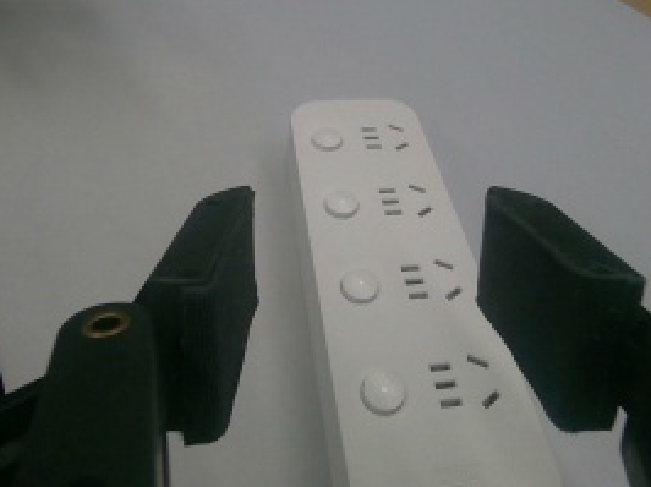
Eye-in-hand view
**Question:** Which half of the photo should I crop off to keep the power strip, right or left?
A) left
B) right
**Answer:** A)

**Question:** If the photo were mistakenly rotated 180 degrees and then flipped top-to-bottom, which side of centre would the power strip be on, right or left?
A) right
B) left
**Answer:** B)

